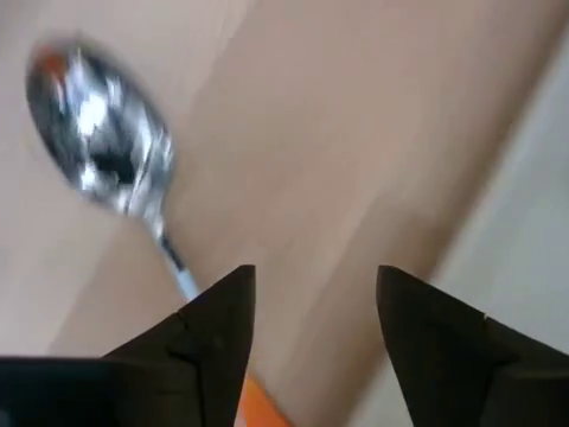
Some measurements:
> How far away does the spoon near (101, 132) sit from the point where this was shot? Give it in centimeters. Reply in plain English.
The spoon near (101, 132) has a depth from the camera of 12.6 cm.
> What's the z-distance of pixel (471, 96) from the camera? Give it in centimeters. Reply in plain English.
Pixel (471, 96) sits 19.5 cm from the camera.
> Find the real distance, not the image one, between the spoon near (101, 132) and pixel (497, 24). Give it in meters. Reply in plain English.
Measured point to point, the spoon near (101, 132) and pixel (497, 24) are 0.198 m apart.
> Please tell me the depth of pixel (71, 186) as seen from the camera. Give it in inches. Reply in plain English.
In this image, the depth of pixel (71, 186) is roughly 5.7 in.
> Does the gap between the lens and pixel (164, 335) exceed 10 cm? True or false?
False.
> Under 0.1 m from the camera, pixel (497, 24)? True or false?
False.
